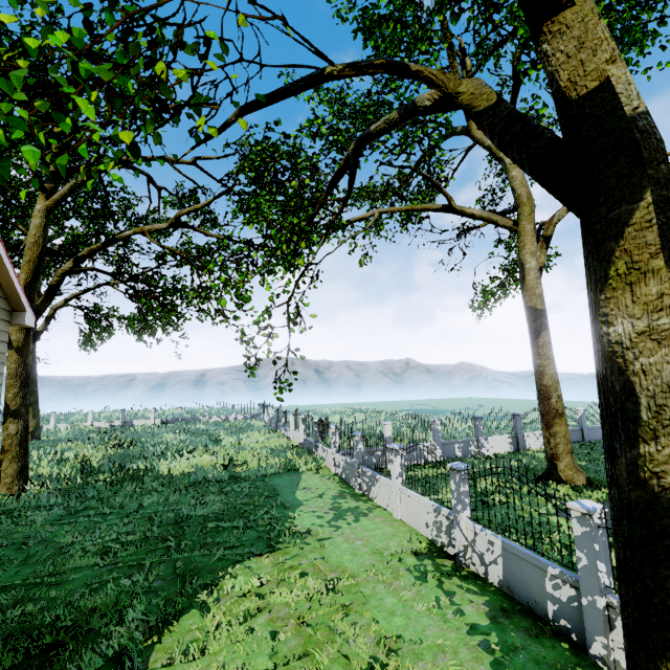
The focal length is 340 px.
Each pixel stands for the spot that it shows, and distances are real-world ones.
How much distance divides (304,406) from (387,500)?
63698 millimetres

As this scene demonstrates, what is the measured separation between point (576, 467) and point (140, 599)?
16681 millimetres

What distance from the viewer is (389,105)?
14.7 meters

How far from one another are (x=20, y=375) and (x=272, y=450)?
13.8 metres

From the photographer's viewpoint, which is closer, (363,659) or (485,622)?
(363,659)

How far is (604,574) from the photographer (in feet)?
18.1

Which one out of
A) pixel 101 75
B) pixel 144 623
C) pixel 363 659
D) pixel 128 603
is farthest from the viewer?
pixel 128 603

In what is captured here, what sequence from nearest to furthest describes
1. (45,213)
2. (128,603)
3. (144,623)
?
(144,623)
(128,603)
(45,213)

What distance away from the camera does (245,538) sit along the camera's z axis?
981 centimetres

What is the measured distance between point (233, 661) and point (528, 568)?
227 inches

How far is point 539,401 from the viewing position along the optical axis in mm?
15555

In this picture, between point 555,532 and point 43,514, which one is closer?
point 555,532

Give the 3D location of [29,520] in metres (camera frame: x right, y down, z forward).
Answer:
(-10.66, 6.49, 11.70)

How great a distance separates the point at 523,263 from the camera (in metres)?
16.0

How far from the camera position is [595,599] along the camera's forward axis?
18.1 ft

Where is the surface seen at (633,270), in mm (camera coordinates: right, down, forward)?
(2110, -455, 2365)

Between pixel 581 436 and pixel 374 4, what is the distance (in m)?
27.5

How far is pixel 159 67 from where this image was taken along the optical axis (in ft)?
10.8

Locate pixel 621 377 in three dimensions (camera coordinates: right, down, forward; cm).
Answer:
(202, 30, 236)

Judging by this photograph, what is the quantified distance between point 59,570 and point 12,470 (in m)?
8.74

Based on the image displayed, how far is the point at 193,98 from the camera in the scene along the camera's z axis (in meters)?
3.84

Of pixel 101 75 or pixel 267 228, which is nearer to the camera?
pixel 101 75

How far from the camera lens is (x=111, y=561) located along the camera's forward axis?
345 inches
